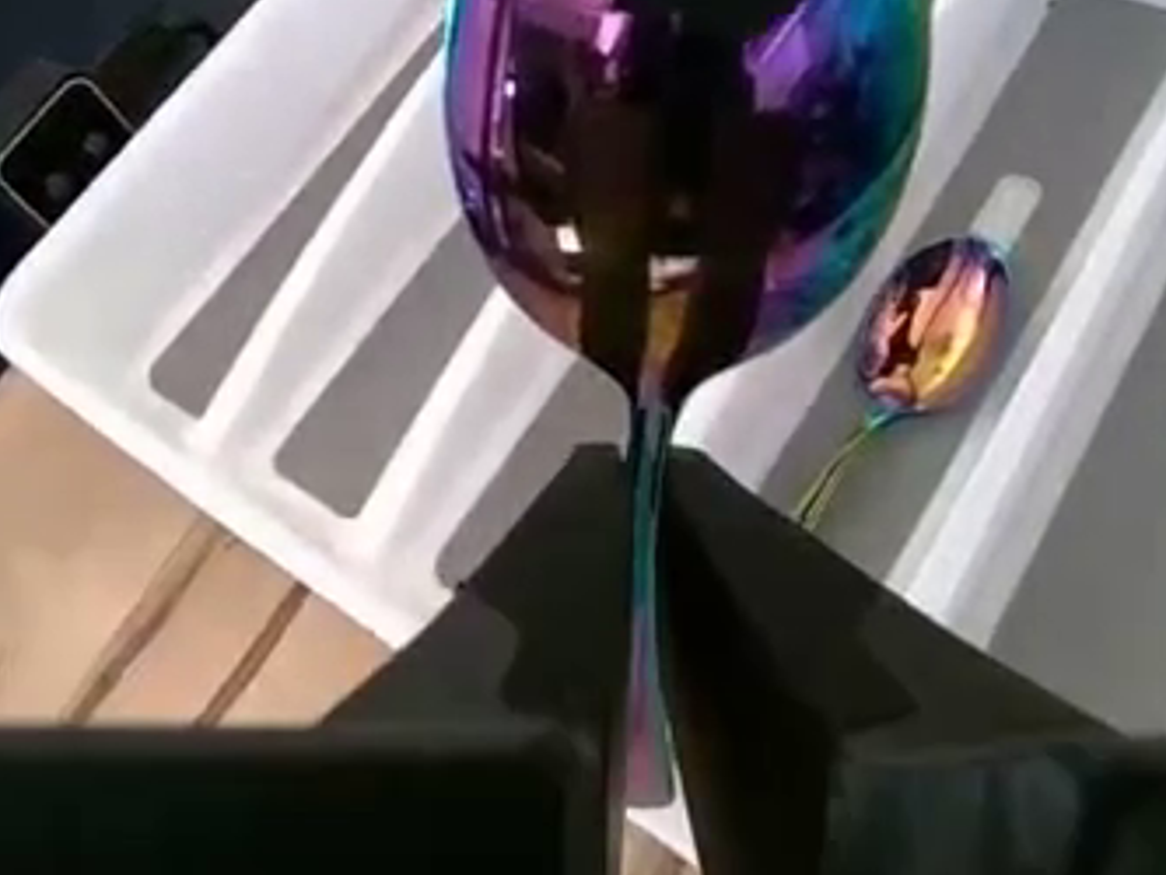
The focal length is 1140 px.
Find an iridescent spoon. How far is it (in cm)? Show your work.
Position in the image: (943, 295)
Edge pixels: (855, 368), (954, 404)
Size in the image = √((954 − 855)² + (404 − 368)²) = 105 px
Real size ≈ 2.3 cm
Distance from the camera = focal length × real size / size in the image = 1140 × 2.3 / 105 = 25.0 cm
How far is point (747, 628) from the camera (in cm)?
7.2
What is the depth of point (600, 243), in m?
0.092
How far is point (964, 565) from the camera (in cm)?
23.8
